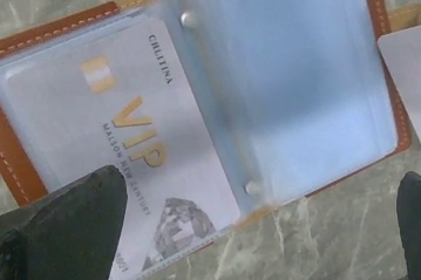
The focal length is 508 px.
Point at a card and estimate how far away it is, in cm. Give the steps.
Location: (124, 138)
Edges: (66, 34), (182, 257)
Span in the image = √((182 − 66)² + (257 − 34)²) = 251 px
True span ≈ 9.3 cm
Distance = focal length × true span ÷ span in the image = 508 × 9.3 ÷ 251 = 18.8 cm
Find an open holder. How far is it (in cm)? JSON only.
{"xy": [300, 45], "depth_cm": 19.5}
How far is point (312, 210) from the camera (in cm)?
23.2
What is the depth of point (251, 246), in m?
0.225
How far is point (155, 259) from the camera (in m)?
0.193
